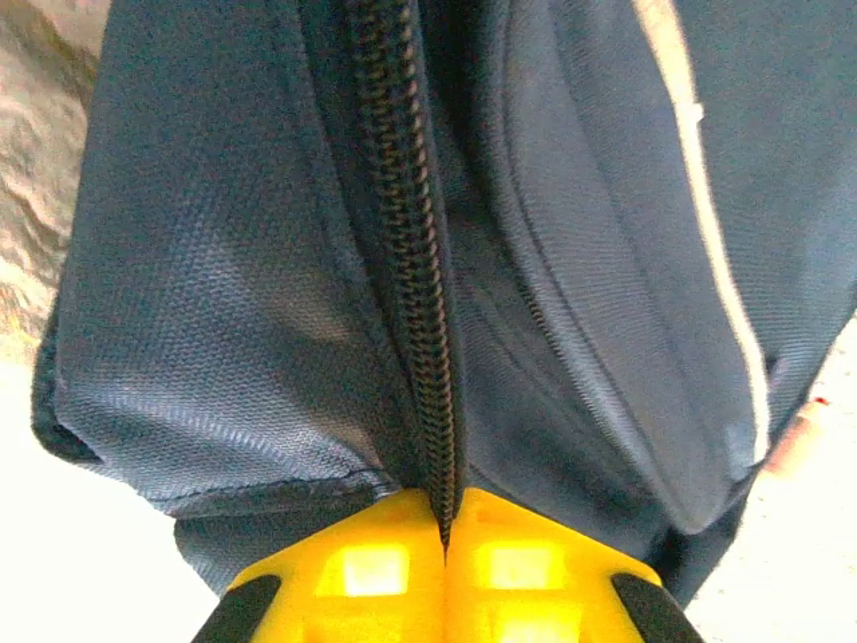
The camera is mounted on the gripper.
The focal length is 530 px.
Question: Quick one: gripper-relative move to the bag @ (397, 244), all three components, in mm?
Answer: Left: 7 mm; up: 48 mm; forward: 8 mm.

